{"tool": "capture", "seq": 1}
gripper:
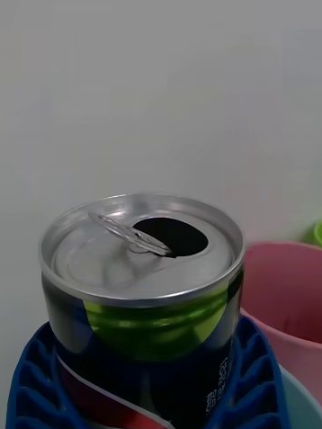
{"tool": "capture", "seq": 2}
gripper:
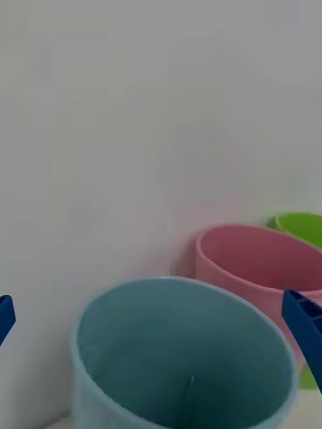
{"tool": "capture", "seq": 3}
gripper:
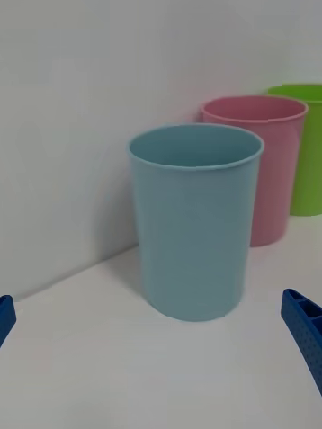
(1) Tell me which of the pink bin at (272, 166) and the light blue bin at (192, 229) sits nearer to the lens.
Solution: The light blue bin is closer.
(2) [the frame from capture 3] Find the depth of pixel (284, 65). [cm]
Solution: About 70.3 cm from the camera.
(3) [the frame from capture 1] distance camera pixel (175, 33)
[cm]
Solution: I'd say 26.7 cm.
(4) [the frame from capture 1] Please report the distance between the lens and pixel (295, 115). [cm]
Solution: 38.0 cm, roughly.
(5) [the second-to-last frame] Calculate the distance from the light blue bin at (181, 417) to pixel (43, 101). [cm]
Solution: Straight line: 35.5 cm.
